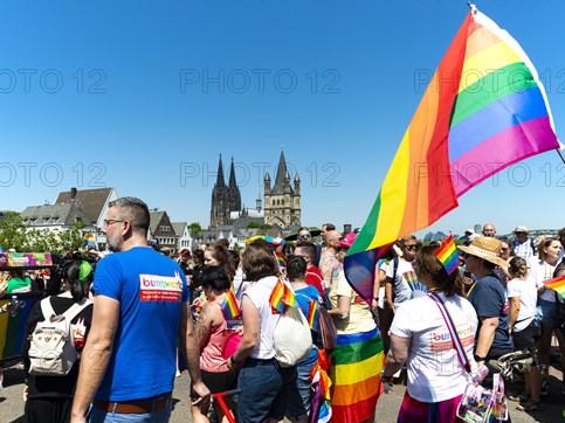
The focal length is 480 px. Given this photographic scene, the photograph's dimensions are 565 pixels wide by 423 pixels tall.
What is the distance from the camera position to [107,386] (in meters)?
2.42

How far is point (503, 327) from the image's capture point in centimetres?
444

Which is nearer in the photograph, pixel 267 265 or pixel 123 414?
pixel 123 414

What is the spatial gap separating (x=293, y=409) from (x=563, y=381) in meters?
4.50

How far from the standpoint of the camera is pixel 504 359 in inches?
146

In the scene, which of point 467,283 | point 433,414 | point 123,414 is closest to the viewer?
point 123,414

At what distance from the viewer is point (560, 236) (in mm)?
6622

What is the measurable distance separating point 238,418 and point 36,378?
148cm

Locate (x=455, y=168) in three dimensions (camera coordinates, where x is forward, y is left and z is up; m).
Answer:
(2.91, -1.07, 0.26)

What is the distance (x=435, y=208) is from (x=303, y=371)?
6.11ft

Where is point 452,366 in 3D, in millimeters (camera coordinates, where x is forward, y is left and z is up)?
(2918, -1046, -955)

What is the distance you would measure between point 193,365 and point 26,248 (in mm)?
48237

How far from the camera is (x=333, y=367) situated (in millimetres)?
4357

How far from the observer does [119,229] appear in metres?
2.62

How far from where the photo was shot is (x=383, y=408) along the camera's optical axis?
5.54 m

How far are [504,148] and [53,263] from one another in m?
8.16

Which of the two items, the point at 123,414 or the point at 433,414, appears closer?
the point at 123,414

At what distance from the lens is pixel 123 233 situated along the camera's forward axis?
2627 millimetres

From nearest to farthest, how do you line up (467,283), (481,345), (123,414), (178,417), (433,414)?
(123,414), (433,414), (481,345), (178,417), (467,283)

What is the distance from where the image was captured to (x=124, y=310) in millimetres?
2422

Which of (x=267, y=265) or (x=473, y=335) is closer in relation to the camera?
(x=473, y=335)

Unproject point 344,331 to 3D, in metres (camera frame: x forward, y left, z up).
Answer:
(4.42, -0.58, -1.11)

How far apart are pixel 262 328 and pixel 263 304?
181 mm
